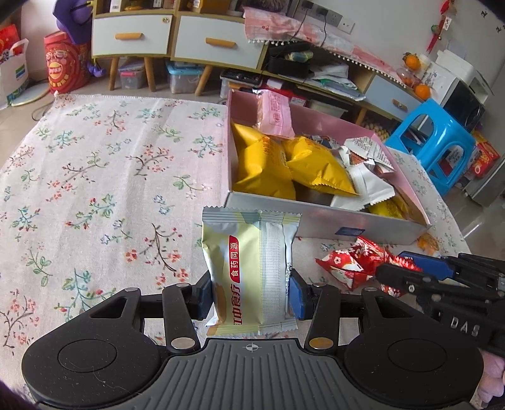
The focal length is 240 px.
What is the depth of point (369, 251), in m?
0.176
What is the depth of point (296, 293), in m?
0.112
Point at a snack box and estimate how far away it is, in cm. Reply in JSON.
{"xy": [321, 221], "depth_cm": 20.1}
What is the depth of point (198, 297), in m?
0.099
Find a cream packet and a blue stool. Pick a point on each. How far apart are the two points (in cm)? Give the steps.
Cream packet: pixel (246, 247), depth ≈ 13.5 cm
Blue stool: pixel (448, 134), depth ≈ 72.9 cm
Gap across the image ≈ 95.2 cm
Depth gap = 72.9 - 13.5 = 59.4 cm
Straight-line distance = √(gap across the image² + depth gap²) = √(95.2² + 59.4²) = 112.2 cm
